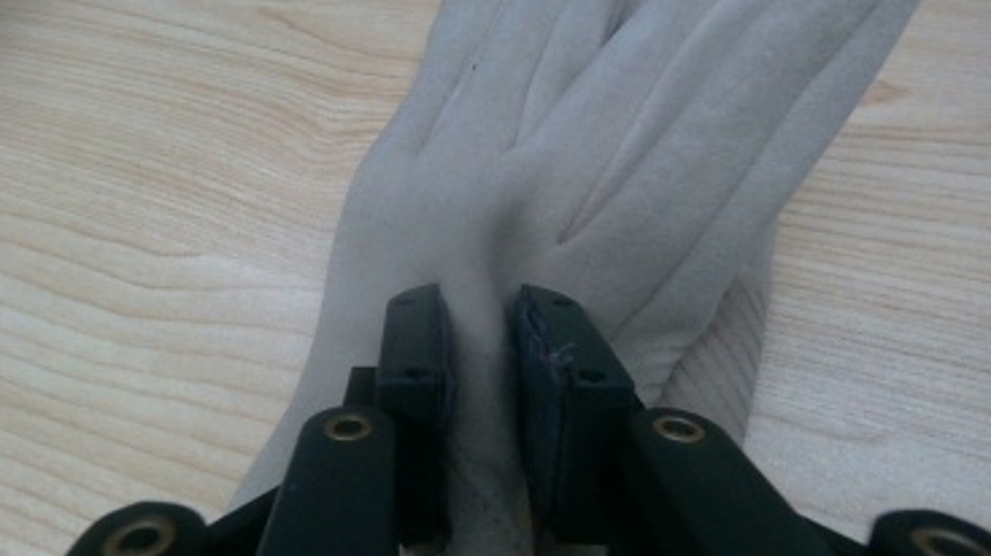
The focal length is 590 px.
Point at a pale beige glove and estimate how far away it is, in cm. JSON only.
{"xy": [617, 120], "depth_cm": 10.6}
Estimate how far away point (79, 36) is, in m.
0.212
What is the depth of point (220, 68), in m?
0.191
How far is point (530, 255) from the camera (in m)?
0.104
